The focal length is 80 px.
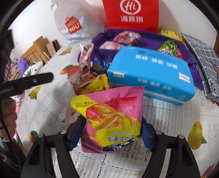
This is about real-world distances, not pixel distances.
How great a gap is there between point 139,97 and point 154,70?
0.165ft

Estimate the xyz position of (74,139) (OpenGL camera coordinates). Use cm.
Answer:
(-3.6, -4.6, -6.9)

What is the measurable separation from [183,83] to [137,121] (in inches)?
3.68

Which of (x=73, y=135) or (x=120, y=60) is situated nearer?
(x=73, y=135)

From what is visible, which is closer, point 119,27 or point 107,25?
point 119,27

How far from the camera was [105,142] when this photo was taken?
0.076 metres

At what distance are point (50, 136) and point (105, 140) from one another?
0.059m

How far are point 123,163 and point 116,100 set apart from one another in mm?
102

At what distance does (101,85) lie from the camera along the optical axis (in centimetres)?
12.0

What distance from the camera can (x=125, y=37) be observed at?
0.229 m

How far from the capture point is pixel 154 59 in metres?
0.123

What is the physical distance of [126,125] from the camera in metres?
0.082

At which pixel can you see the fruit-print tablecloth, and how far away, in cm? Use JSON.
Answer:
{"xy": [171, 123], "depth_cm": 11.9}

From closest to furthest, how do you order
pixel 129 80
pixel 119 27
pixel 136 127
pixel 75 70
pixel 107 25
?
pixel 136 127 < pixel 129 80 < pixel 75 70 < pixel 119 27 < pixel 107 25

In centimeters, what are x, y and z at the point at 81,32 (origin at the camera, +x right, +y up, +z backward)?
(-14.4, 29.5, -31.0)

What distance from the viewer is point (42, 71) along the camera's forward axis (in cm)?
29.0

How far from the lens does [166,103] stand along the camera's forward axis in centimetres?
14.0

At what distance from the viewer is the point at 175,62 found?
113 mm
